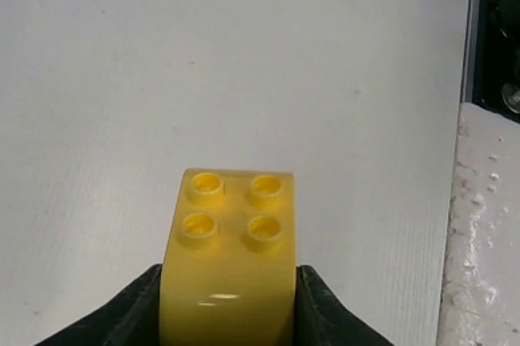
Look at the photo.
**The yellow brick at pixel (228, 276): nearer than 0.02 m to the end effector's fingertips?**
no

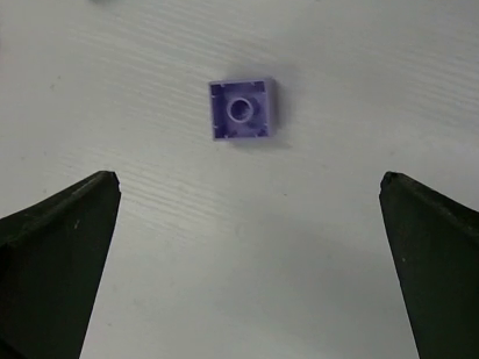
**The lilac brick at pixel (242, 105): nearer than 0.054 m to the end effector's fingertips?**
no

